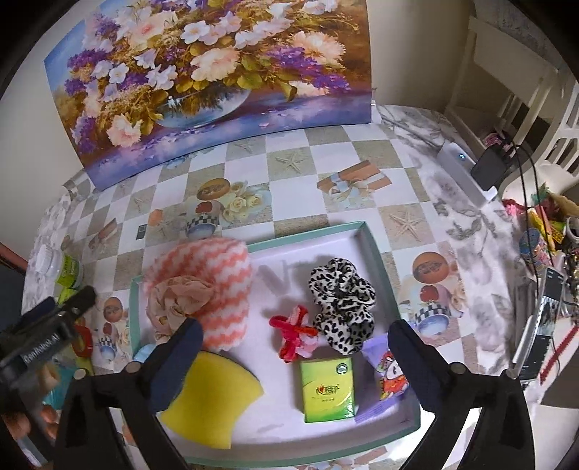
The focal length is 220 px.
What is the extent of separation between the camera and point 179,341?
3.14 inches

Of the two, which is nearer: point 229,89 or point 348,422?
point 348,422

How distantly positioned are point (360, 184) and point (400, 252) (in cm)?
10.5

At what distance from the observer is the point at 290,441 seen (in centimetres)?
17.1

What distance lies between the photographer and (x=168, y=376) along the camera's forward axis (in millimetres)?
66

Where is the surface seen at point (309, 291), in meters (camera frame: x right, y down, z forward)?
(0.016, 0.038, 0.231)

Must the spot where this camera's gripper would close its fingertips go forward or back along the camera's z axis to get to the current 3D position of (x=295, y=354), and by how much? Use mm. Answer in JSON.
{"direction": "forward", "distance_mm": 62}

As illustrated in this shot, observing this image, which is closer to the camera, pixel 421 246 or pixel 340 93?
pixel 421 246

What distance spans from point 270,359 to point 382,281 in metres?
0.138

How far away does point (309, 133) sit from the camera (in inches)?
12.75

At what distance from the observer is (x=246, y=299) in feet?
0.697

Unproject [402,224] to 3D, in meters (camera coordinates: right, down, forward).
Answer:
(0.136, -0.038, 0.253)

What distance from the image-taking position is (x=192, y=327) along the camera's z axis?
9.2 cm

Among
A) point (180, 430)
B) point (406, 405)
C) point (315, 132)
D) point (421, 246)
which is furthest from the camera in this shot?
point (315, 132)

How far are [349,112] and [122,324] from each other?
0.484 m

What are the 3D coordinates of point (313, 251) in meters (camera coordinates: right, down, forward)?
(0.022, -0.003, 0.247)

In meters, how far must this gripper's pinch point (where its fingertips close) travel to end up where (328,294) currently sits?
0.082

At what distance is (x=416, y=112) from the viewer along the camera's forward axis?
0.342m

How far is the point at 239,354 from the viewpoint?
212mm

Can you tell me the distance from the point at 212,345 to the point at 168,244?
16.2 cm

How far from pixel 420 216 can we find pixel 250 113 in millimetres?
297

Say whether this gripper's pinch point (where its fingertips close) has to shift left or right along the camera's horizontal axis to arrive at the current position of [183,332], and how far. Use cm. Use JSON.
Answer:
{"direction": "left", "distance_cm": 5.0}

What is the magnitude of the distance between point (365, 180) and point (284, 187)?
11.0cm

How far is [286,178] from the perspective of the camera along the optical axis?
290 mm

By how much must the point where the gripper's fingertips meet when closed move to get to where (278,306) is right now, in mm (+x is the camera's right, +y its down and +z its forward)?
(-16, 18, 99)

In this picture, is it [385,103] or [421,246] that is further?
[385,103]

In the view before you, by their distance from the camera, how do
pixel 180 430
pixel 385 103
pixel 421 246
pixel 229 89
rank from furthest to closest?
1. pixel 385 103
2. pixel 229 89
3. pixel 421 246
4. pixel 180 430
